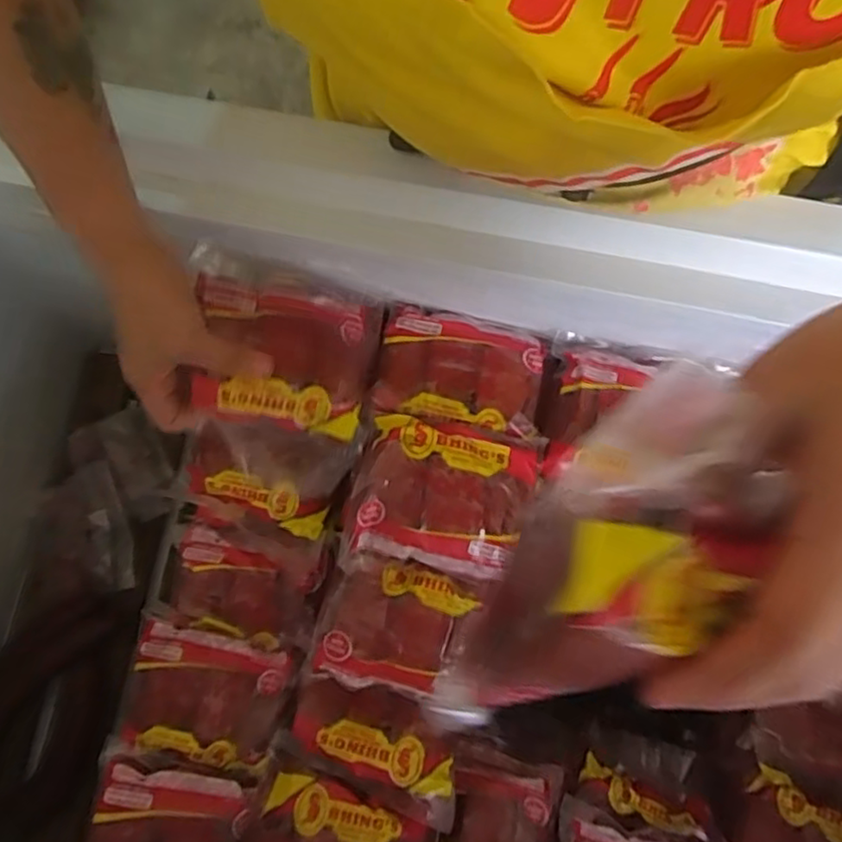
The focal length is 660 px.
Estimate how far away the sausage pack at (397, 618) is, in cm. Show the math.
Edge pixels: (325, 600), (457, 642)
True size ≈ 9.7 cm
Size in the image = sqrt((457 - 325)^2 + (642 - 600)^2) = 139 px
Depth = focal length * true size / size in the image = 660 * 9.7 / 139 = 46.1 cm
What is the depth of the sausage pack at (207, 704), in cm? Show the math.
Edge pixels: (127, 678), (280, 718)
True size ≈ 12.2 cm
Size in the image = sqrt((280 - 127)^2 + (718 - 678)^2) = 158 px
Depth = focal length * true size / size in the image = 660 * 12.2 / 158 = 51.0 cm
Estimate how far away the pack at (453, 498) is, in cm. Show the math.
Edge pixels: (352, 478), (524, 514)
True size ≈ 12.1 cm
Size in the image = sqrt((524 - 352)^2 + (514 - 478)^2) = 176 px
Depth = focal length * true size / size in the image = 660 * 12.1 / 176 = 45.4 cm
